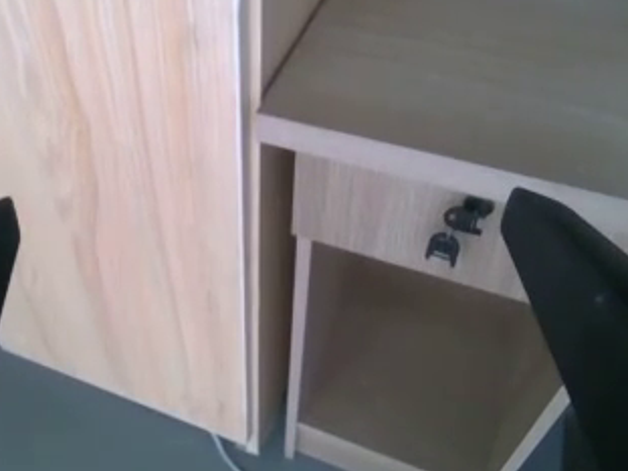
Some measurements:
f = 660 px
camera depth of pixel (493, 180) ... 47.8 centimeters.
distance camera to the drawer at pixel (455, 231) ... 52.9 centimeters.
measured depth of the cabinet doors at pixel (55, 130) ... 56.6 centimeters.
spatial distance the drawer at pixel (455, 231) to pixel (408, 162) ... 7.6 centimeters.
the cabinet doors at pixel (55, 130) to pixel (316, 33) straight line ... 24.3 centimeters.
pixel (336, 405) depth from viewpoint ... 93.6 centimeters.
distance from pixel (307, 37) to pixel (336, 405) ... 55.4 centimeters.
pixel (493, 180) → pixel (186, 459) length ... 67.9 centimeters.
